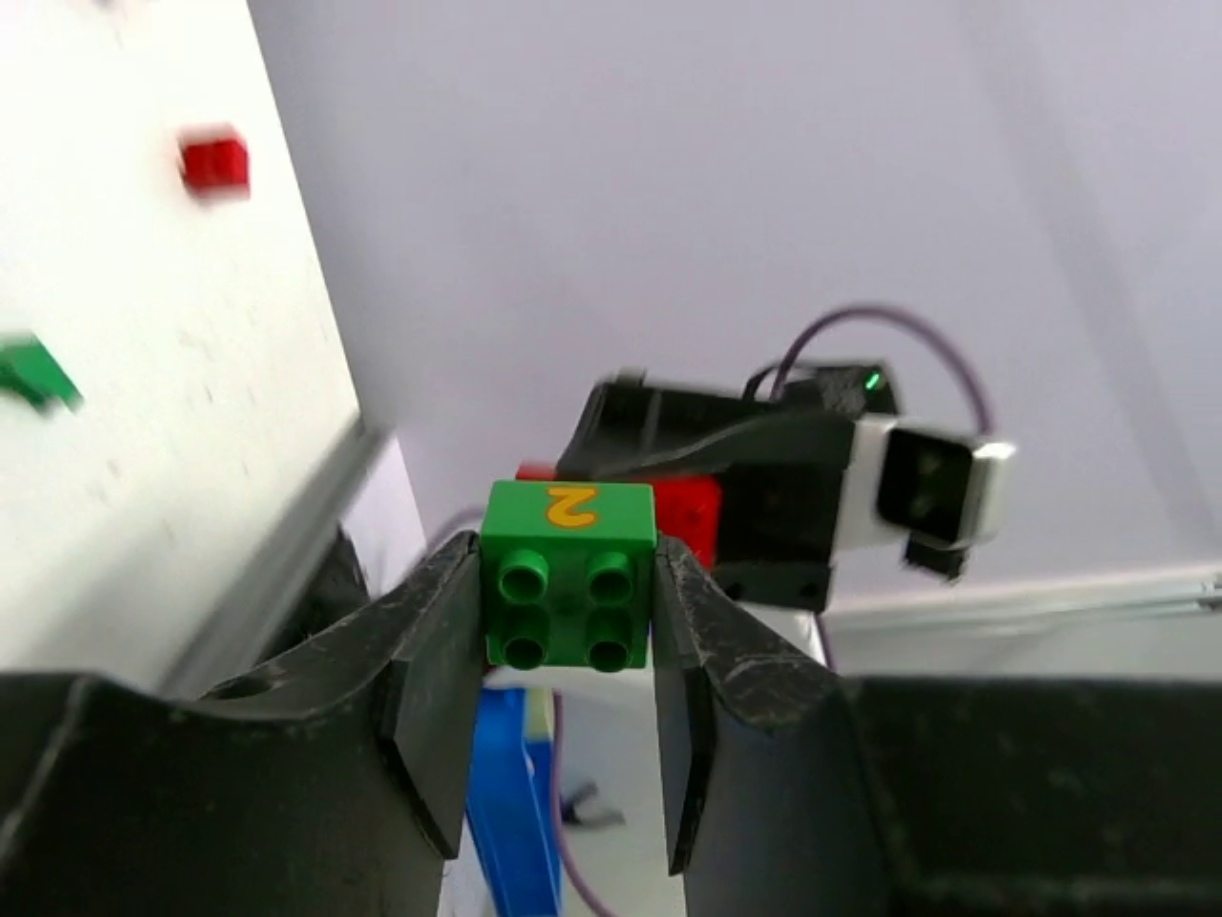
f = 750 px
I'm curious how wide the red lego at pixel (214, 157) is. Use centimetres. about 3.7cm
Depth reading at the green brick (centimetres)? about 13.3cm
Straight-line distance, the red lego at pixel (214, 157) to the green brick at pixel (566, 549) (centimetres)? about 43.9cm
